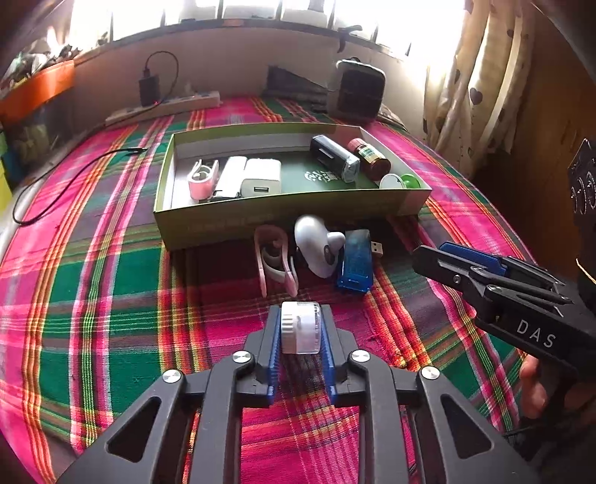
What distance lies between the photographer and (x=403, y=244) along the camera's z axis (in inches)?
7.36

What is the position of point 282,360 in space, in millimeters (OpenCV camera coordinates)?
(-8, 57, 113)

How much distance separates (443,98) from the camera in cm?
42.8

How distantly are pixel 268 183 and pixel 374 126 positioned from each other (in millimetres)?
384

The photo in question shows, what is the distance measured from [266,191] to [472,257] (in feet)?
0.568

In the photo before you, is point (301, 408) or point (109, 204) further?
point (109, 204)

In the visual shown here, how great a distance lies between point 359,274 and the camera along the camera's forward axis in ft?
0.458

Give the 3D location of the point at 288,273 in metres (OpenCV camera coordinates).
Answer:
(-0.005, 0.011, 0.130)

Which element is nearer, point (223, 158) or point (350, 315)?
point (350, 315)

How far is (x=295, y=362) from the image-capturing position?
11.3 centimetres

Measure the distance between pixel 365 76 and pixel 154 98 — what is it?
0.428 metres

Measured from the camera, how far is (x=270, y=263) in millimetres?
139

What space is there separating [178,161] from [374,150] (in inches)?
8.69

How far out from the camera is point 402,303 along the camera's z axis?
0.483 feet

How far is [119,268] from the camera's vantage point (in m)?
0.129

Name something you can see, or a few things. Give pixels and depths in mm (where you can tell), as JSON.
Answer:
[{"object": "black adapter", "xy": [149, 91], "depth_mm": 303}, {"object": "black cable", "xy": [75, 178]}, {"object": "pink clip", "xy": [274, 260], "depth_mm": 139}, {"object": "blue USB reader", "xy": [355, 260], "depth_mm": 146}, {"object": "small white bulb-like cap", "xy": [301, 332], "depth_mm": 105}, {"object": "green cardboard box", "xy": [282, 220], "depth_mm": 157}]

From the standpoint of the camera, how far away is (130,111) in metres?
0.308

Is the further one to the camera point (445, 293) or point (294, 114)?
point (294, 114)
